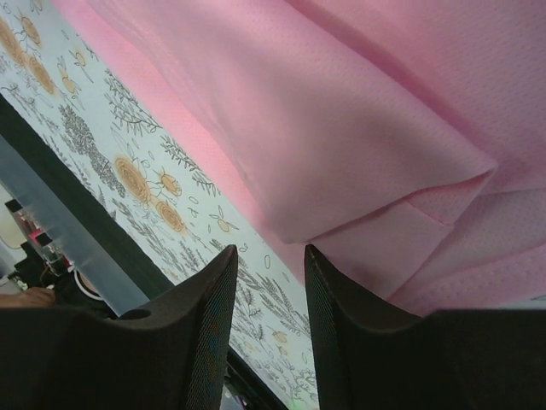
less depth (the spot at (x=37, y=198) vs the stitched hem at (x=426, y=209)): The stitched hem at (x=426, y=209)
